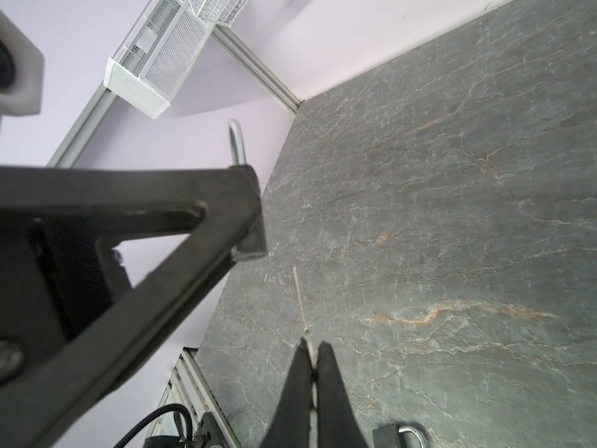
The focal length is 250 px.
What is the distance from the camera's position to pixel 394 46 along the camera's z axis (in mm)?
498

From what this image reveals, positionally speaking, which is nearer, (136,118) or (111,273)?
(111,273)

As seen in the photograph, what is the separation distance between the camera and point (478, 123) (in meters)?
0.308

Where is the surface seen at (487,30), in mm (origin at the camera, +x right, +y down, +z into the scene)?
(283, -270, 350)

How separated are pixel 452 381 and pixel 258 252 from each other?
254 mm

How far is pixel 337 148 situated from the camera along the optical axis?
521 mm

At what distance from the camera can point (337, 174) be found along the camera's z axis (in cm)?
48.3

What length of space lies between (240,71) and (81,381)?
0.791 meters

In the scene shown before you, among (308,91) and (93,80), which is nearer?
(93,80)

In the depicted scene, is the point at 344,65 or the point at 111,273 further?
the point at 344,65

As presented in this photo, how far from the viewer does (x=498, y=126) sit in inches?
11.30

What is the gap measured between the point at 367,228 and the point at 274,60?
55.8cm

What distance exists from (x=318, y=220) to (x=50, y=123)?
0.533 meters

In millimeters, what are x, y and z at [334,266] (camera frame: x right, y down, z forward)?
(59, 62, 399)

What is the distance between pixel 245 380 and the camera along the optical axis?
45.6 cm

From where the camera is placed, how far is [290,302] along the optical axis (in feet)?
1.466

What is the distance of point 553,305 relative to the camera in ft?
0.659
